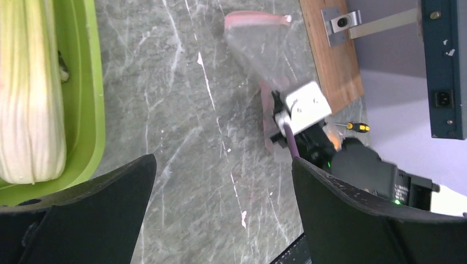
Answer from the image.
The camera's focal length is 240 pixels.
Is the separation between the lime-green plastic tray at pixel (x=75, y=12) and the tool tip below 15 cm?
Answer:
no
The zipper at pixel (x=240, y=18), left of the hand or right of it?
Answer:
right
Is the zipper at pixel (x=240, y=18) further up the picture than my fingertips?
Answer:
yes
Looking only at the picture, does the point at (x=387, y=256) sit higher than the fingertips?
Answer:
no
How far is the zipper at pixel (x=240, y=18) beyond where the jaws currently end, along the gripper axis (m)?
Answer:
around 0.37 m
